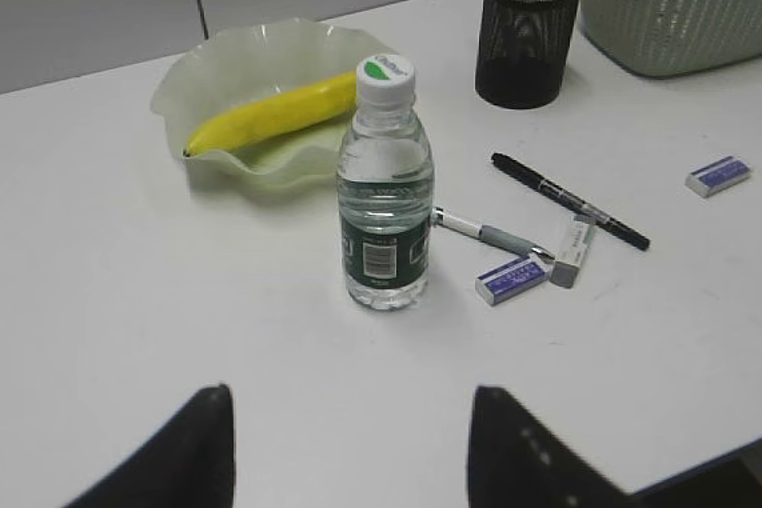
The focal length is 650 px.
how far to the bottle near (x=386, y=158) from the fingertips
[metres] Format: JSON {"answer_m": 0.258}
does the grey pen near (x=485, y=234) fall within 0.8 m of gripper tips
Format: JSON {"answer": true}
